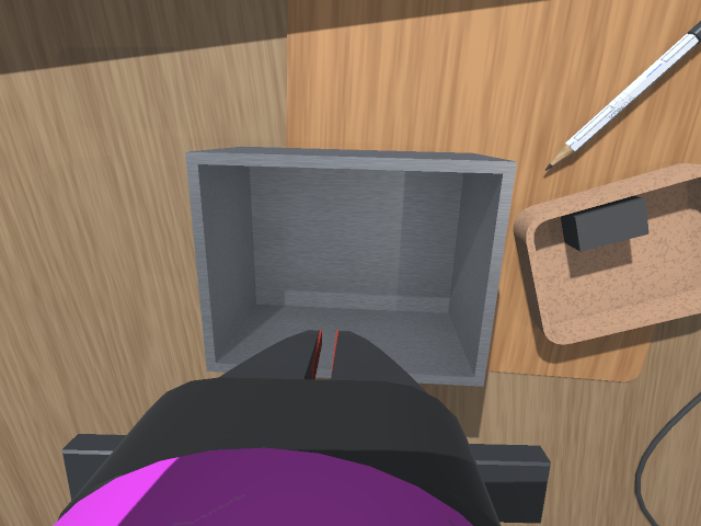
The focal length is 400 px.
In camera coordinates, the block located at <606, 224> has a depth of 23.9 centimetres.
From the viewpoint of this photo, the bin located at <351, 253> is 27.6 centimetres away.
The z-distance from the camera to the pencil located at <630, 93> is 23.2 centimetres.
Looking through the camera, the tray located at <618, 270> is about 26.9 centimetres away.
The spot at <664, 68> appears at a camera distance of 22.7 centimetres.
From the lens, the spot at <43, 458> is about 35.4 centimetres away.
